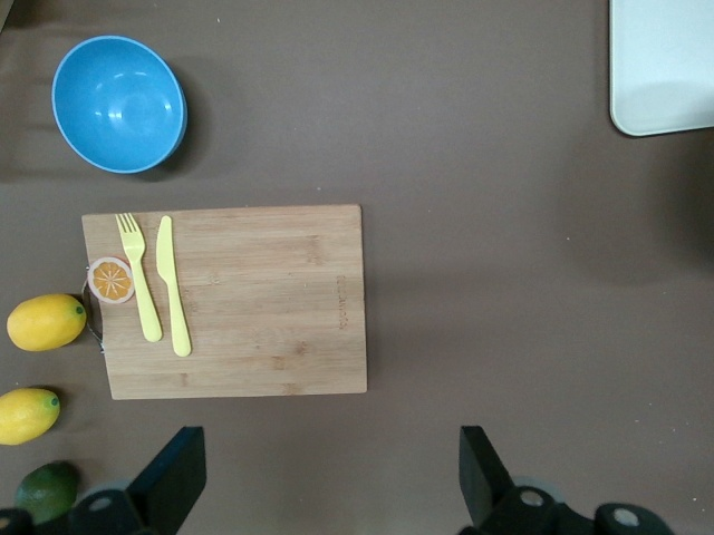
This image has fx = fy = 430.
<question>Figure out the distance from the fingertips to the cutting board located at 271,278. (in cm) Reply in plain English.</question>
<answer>The gap between the jaw tips and the cutting board located at 271,278 is about 37.7 centimetres.</answer>
